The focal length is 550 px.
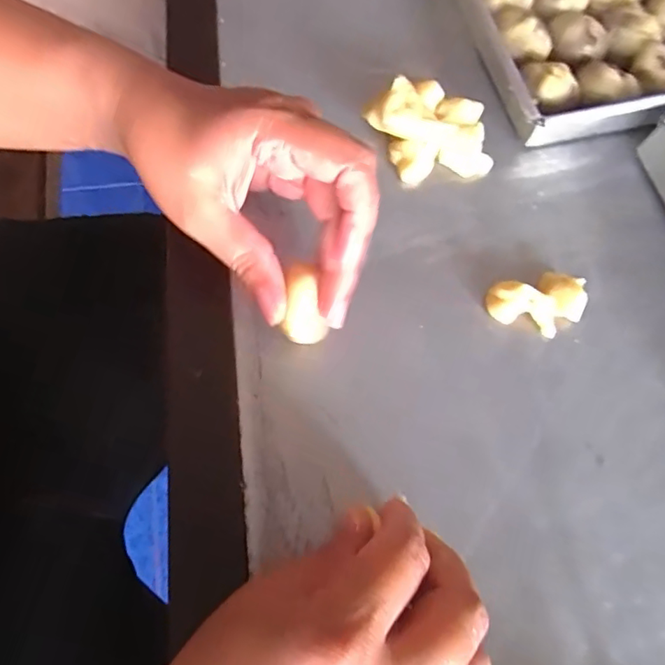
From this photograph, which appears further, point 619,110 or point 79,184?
point 79,184

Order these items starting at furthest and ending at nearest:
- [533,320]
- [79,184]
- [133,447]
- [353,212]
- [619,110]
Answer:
1. [79,184]
2. [133,447]
3. [619,110]
4. [533,320]
5. [353,212]

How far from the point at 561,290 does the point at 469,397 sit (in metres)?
0.082

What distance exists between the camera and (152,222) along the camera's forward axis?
1.668 ft

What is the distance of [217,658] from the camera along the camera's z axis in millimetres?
191

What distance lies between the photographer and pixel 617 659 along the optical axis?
0.255 metres

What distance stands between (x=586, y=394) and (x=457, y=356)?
0.072 m

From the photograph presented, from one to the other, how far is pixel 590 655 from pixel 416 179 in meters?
0.270

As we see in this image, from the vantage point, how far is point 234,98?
0.248m

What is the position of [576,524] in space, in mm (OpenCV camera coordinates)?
(120, 96, 279)

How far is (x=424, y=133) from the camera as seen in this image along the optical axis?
349 mm

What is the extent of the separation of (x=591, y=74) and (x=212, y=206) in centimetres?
26.6

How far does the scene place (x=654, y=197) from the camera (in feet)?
1.205

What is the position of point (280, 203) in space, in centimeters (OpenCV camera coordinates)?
(-3.2, -7.6, 32.8)

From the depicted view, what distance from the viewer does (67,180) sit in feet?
2.683

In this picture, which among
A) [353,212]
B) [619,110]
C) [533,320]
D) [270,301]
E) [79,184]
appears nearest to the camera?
[353,212]

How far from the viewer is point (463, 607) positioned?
20.6 centimetres

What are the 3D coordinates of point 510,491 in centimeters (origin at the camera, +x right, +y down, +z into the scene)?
(8.9, 8.1, 28.3)

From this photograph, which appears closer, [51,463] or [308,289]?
[308,289]

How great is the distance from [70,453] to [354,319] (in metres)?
0.230

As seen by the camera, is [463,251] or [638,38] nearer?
[463,251]

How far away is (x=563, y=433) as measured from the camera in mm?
299

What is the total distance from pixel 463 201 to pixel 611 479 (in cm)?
17.8
